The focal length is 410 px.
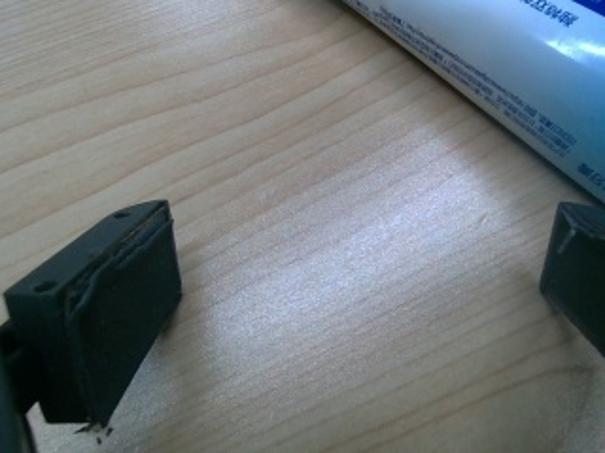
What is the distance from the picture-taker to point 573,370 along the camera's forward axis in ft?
0.31

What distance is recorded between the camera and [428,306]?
0.10 m

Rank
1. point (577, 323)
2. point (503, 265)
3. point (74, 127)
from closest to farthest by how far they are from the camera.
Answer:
point (577, 323) < point (503, 265) < point (74, 127)

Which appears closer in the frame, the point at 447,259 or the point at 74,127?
the point at 447,259

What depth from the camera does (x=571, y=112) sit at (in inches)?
3.76

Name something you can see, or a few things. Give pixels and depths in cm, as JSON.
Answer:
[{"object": "tube", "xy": [575, 85], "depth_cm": 9.3}]

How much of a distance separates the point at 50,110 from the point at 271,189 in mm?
73

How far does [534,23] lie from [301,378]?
0.10 meters

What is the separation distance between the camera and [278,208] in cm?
11.3

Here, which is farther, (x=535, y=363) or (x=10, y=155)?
(x=10, y=155)

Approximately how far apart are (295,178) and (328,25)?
0.06 m

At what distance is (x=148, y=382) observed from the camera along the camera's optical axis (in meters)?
0.10

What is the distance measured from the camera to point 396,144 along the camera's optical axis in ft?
0.39

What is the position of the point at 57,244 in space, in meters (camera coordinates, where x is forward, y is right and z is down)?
(0.113, -0.064, 0.005)

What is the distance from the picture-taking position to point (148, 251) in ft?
0.27

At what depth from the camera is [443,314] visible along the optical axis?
10.1 cm

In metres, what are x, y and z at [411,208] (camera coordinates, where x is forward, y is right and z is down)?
(0.112, 0.030, -0.005)

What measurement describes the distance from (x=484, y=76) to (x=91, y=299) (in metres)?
0.11
